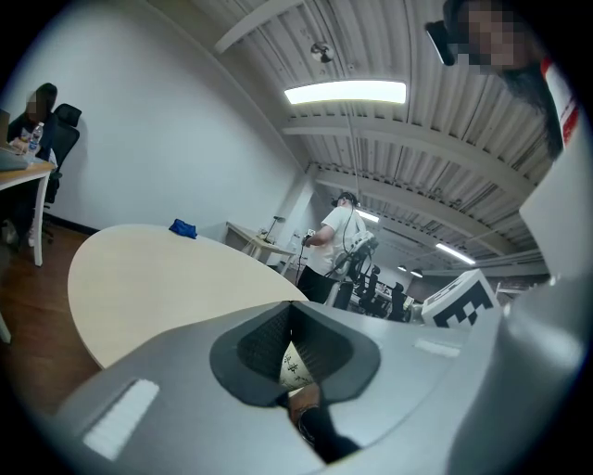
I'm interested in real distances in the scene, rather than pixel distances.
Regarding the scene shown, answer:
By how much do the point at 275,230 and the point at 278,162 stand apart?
4.318 ft

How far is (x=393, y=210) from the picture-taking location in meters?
3.050

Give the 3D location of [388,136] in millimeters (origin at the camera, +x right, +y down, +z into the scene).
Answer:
(1057, -1115, 1189)

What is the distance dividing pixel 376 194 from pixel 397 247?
8.401ft

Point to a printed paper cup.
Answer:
(296, 368)

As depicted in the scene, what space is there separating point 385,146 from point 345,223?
1587mm

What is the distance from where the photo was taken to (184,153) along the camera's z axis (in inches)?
47.42

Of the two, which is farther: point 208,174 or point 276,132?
point 276,132

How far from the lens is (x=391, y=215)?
3338 millimetres

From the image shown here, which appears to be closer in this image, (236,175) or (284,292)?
(284,292)

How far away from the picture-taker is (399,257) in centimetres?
388.1

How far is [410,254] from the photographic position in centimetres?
370.8

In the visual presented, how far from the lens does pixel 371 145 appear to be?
1.730 m

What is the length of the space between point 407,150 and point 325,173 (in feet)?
5.896

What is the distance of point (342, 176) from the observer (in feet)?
9.171

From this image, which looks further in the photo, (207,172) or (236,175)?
(236,175)

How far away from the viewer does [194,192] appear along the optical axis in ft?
4.869

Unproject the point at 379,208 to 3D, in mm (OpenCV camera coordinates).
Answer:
(2267, -747, 3344)
